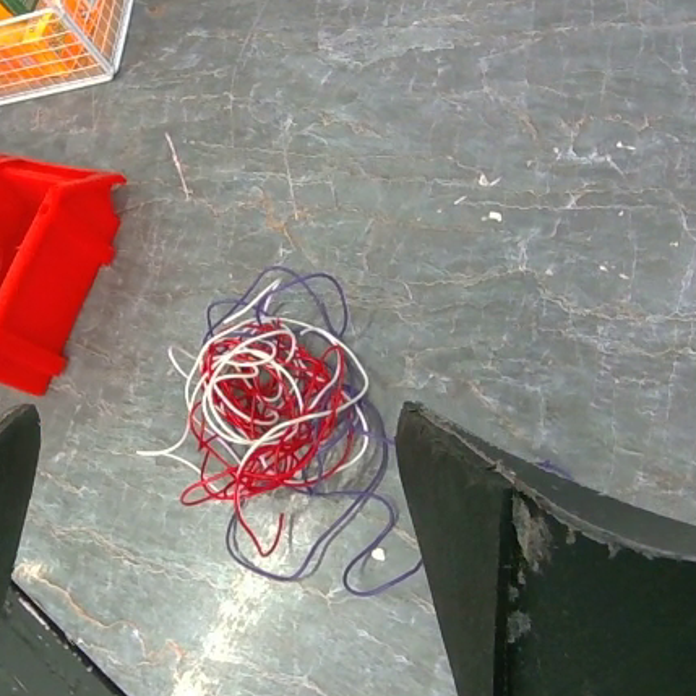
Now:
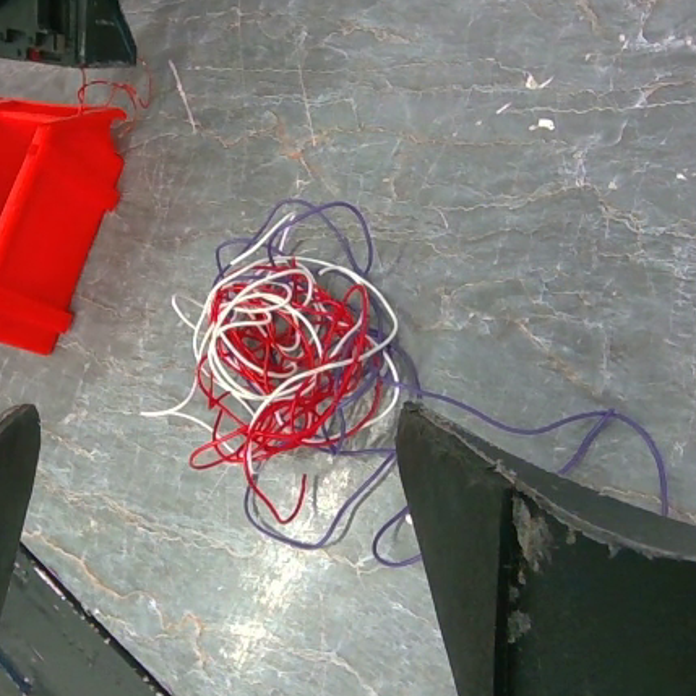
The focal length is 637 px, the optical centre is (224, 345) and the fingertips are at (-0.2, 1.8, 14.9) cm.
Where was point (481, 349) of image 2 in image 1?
[438, 406]
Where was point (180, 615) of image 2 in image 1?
[162, 643]
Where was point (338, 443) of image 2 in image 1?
[314, 485]
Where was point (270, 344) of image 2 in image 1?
[255, 395]
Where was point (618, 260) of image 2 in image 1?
[553, 334]
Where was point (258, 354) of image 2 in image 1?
[243, 403]
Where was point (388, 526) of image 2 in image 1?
[356, 560]
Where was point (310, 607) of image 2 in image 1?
[284, 635]
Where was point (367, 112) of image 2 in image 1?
[343, 194]
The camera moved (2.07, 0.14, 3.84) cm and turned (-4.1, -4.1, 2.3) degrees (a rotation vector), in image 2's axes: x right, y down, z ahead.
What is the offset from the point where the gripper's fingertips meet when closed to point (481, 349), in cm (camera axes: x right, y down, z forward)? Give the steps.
Same point in image 1: (438, 406)
Lens distortion: small
With the camera's turn undone = (438, 406) rotated by (4.1, 4.1, -2.3) degrees = (491, 352)
Parallax in x = 491 - 481 = 10 px
Pixels from centre = 491 - 224 = 267 px
Depth = (focal length * move right - pixels from centre * move ahead) / parallax = (637 * 2.07 - 267 * 3.84) / 10 = (1318.59 - 1025.28) / 10 = 293.31 / 10 = 29.3 cm
Right of the camera = (x - centre x) * depth / focal length = (481 - 224) * 29.3 / 637 = 11.8 cm
Down from the camera = (y - centre y) * depth / focal length = (349 - 345) * 29.3 / 637 = 0.2 cm
From the fingertips = (right, down, depth) - fingertips = (11.8, 0.2, 29.3) - (-0.2, 1.8, 14.9) = (12.0, -1.6, 14.4) cm
Between the fingers? no
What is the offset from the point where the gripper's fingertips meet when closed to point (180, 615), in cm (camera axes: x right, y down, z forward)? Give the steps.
Same point in image 1: (162, 643)
Lens distortion: small
With the camera's turn undone = (162, 643) rotated by (4.1, 4.1, -2.3) degrees = (220, 589)
Parallax in x = 220 - 180 = 40 px
Pixels from centre = 220 - 224 = -4 px
Depth = (focal length * move right - pixels from centre * move ahead) / parallax = (637 * 2.07 - (-4) * 3.84) / 40 = (1318.59 - (-15.36)) / 40 = 1333.95 / 40 = 33.3 cm
Right of the camera = (x - centre x) * depth / focal length = (180 - 224) * 33.3 / 637 = -2.3 cm
Down from the camera = (y - centre y) * depth / focal length = (615 - 345) * 33.3 / 637 = 14.1 cm
From the fingertips = (right, down, depth) - fingertips = (-2.3, 14.1, 33.3) - (-0.2, 1.8, 14.9) = (-2.1, 12.3, 18.4) cm
Between the fingers? no
